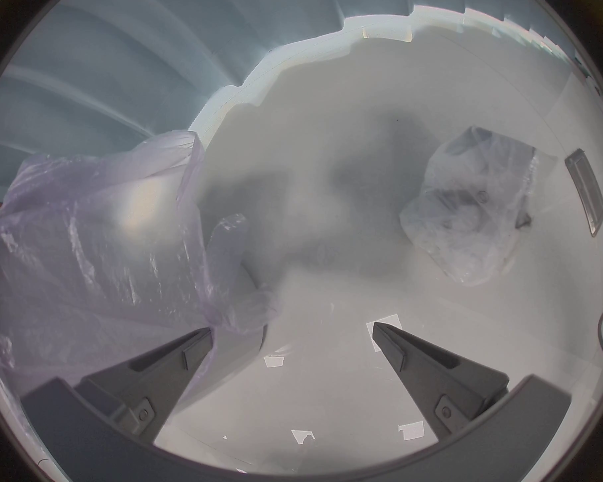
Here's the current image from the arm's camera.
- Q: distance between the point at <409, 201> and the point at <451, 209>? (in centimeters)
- 5.6 cm.
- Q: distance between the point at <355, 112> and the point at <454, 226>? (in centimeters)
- 19.3 cm.
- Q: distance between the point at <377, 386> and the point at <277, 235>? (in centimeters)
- 20.8 cm.
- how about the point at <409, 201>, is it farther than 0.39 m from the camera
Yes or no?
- No.
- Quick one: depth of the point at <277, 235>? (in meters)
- 0.215 m.
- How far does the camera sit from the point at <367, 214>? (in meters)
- 0.173 m.
